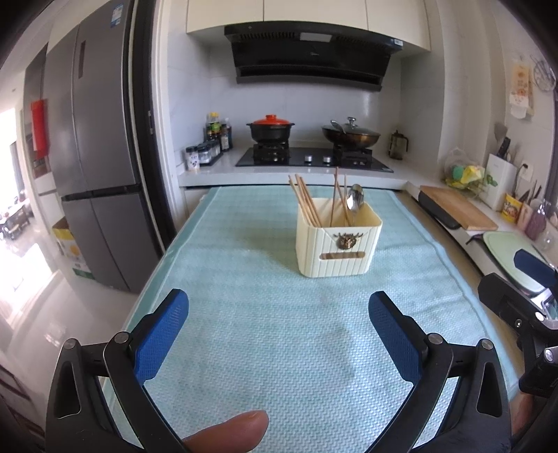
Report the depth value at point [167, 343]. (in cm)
8.1cm.
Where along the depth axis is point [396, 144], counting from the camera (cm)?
116.5cm.
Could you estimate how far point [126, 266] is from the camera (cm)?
110.3cm.
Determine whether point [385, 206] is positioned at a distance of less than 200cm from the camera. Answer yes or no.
Yes.
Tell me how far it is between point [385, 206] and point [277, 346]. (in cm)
65.0cm.
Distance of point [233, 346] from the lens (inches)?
12.2in.
